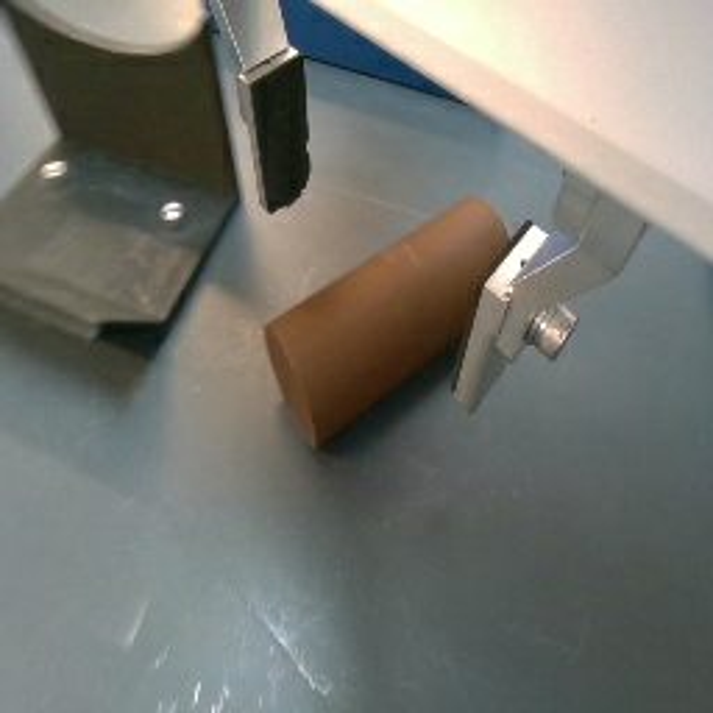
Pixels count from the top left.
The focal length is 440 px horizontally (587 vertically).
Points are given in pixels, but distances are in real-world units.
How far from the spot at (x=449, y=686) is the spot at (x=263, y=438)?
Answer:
0.096 meters
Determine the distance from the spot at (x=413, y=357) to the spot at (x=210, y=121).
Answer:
0.133 meters
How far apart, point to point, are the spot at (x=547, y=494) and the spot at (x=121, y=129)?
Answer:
0.250 meters
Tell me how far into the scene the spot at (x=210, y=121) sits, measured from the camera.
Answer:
0.211 meters
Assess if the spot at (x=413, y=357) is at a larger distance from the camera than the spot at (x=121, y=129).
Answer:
No
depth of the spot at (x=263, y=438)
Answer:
0.179 meters
